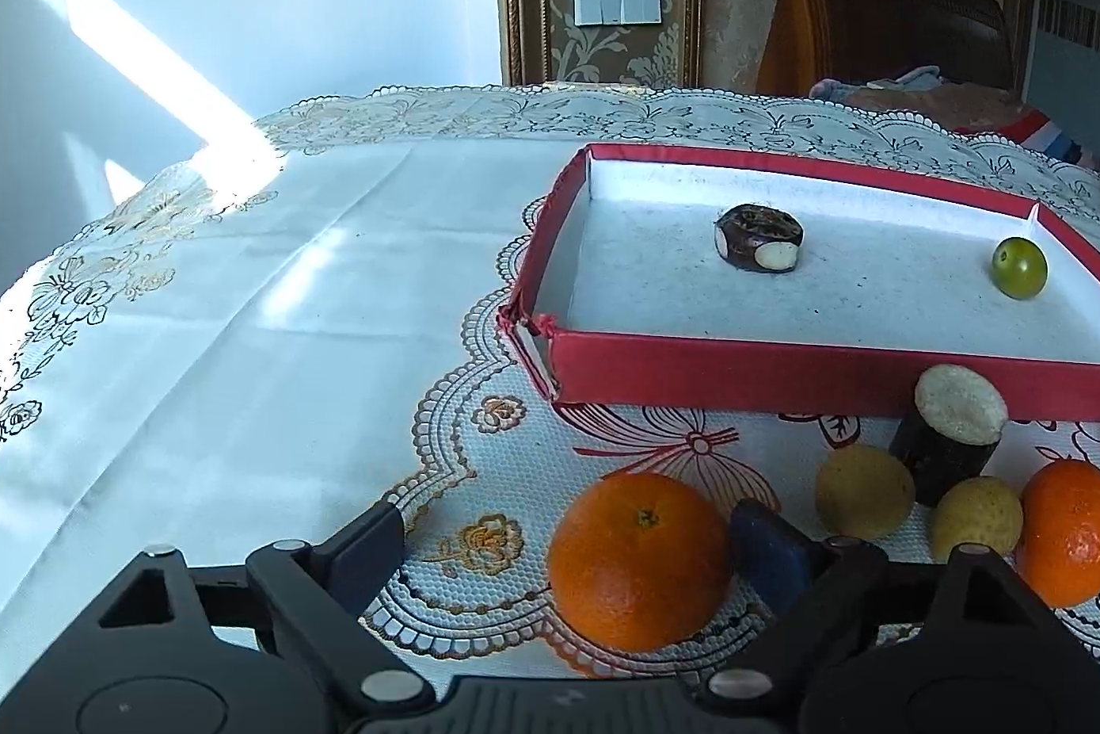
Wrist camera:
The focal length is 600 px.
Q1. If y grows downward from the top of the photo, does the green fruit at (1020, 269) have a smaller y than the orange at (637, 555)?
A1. Yes

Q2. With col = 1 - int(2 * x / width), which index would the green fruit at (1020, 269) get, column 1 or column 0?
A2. Column 0

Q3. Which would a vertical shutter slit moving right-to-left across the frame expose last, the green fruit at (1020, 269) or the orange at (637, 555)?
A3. The orange

